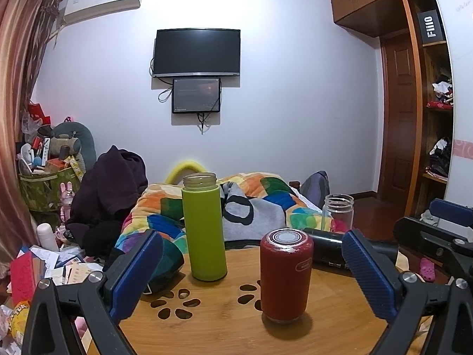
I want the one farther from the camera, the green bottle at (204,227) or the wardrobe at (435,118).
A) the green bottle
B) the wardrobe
B
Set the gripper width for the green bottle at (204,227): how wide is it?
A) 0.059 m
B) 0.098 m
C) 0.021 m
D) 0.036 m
A
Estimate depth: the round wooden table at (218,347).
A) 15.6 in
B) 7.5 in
B
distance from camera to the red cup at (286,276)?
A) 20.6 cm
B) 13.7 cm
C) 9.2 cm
A
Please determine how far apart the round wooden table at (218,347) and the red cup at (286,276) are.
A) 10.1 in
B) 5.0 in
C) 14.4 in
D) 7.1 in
B
